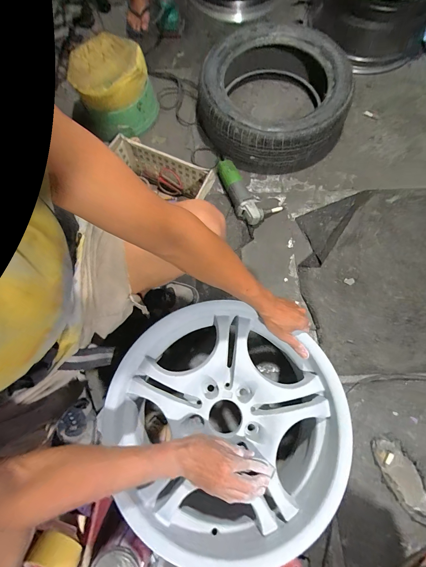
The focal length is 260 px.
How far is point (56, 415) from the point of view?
0.485m

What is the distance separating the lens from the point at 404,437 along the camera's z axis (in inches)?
26.03

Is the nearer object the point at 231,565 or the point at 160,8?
the point at 231,565

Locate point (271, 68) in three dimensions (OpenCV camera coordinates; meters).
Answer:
(0.229, -0.841, 1.014)

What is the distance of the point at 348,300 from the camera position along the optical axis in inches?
30.22

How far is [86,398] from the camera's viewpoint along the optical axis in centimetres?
67.5

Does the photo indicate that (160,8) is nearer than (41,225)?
No

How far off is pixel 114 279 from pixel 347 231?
715 mm

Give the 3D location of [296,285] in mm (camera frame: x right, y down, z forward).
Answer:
(252, 7, 787)

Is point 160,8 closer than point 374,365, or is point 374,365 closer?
point 374,365

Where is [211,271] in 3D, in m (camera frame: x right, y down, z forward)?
(-0.002, -0.018, 0.388)

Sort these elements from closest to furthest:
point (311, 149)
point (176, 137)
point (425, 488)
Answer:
point (425, 488), point (311, 149), point (176, 137)

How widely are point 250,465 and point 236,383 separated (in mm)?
138

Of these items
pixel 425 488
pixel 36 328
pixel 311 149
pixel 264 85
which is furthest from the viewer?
pixel 264 85

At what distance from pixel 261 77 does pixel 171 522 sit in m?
1.430

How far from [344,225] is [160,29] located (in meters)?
1.100

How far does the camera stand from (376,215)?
0.854 meters

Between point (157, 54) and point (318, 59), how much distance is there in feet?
2.157

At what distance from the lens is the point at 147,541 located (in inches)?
17.16

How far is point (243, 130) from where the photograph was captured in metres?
0.784

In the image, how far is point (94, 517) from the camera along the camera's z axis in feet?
1.699

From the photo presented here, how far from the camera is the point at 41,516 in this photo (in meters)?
0.318

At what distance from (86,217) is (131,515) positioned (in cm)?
50.7
